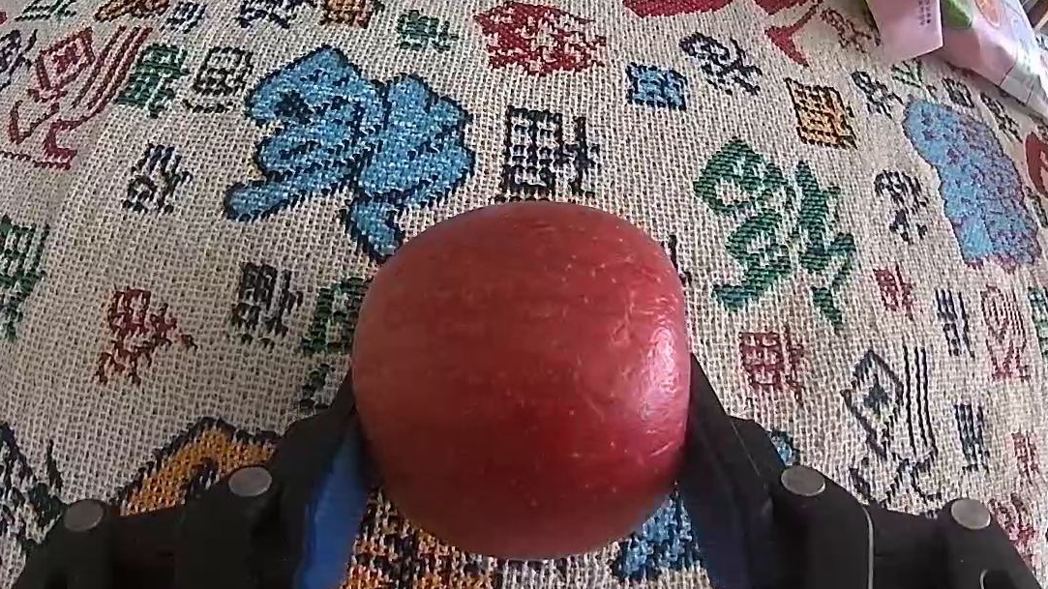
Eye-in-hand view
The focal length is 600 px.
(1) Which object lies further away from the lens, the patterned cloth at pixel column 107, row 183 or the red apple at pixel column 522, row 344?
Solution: the patterned cloth
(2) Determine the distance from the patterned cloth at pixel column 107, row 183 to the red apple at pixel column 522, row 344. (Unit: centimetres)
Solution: 14.1 cm
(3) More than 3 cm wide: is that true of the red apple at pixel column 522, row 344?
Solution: yes
